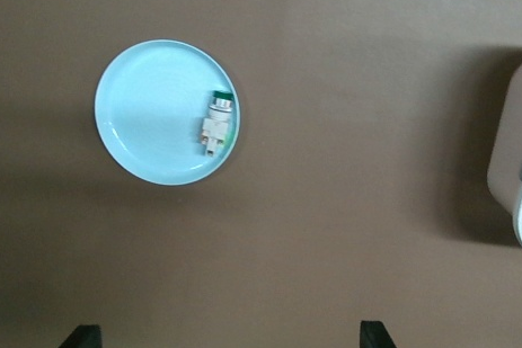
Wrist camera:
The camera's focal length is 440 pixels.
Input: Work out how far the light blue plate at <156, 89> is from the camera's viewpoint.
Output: Around 559 millimetres
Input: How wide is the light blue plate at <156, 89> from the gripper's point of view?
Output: Around 187 millimetres
